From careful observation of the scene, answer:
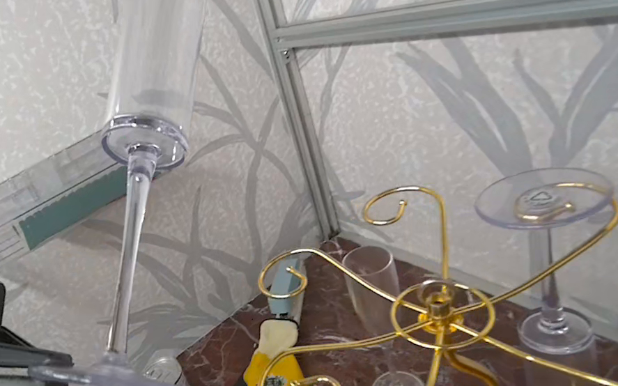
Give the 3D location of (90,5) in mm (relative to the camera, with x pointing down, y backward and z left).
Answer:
(-268, -672, 329)

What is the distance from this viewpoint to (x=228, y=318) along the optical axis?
2.870 ft

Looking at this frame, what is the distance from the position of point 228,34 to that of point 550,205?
61.9 cm

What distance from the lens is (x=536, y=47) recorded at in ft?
2.091

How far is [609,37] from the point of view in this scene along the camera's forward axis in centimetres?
58.8

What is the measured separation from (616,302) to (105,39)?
76.9cm

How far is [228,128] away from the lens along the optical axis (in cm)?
87.7

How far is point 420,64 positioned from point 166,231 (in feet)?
1.536

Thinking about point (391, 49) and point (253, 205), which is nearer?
point (391, 49)

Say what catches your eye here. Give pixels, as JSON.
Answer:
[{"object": "wine glass", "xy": [156, 31]}]

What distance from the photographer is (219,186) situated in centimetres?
88.8

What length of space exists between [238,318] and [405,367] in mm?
303

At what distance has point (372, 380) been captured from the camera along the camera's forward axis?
70.3 centimetres

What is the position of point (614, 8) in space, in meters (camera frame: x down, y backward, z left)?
(-0.148, -0.532, -0.252)

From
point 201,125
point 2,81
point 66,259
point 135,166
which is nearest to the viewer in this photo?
point 135,166

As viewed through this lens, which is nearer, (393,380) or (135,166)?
(135,166)

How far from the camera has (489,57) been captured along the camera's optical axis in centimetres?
67.7

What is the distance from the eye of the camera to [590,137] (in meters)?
0.648
